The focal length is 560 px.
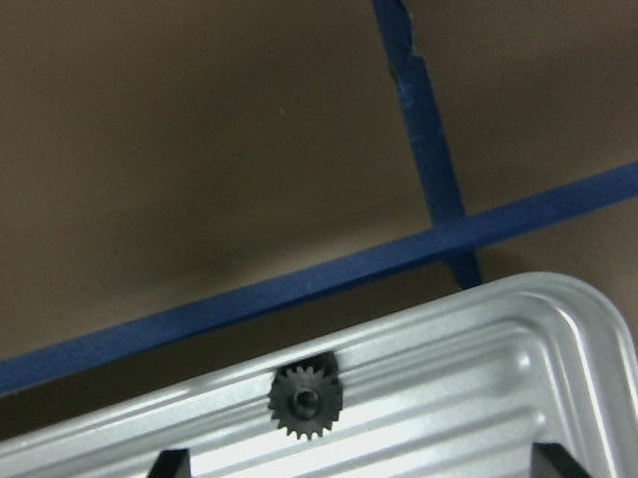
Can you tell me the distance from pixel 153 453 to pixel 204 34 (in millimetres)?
127

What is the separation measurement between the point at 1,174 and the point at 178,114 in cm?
5.6

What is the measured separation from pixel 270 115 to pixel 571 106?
0.087 m

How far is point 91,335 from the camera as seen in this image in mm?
170

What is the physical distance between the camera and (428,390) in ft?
0.552

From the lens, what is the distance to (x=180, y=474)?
13.4cm

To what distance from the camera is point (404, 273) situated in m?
0.167

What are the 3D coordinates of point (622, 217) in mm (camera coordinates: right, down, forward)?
(90, -6, 166)

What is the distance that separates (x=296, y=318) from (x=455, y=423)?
0.059 m

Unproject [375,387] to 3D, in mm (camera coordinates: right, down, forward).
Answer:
(17, 45, 168)

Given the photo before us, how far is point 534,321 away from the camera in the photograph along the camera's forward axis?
165 millimetres

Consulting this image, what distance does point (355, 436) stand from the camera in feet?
0.557

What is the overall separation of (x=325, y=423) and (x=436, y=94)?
3.91 inches

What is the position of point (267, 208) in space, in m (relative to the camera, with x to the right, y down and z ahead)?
(-0.015, -0.009, 0.166)

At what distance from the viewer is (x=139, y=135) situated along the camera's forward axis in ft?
0.541

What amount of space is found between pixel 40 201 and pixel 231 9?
0.261 feet

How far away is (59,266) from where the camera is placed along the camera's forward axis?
168 millimetres

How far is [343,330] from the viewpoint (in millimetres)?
158
